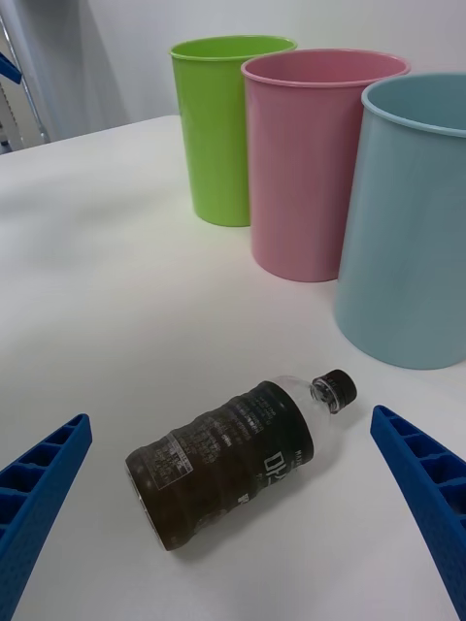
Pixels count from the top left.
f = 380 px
line length the pink bin at (311, 165) to the spot at pixel (406, 333): 19.1 centimeters
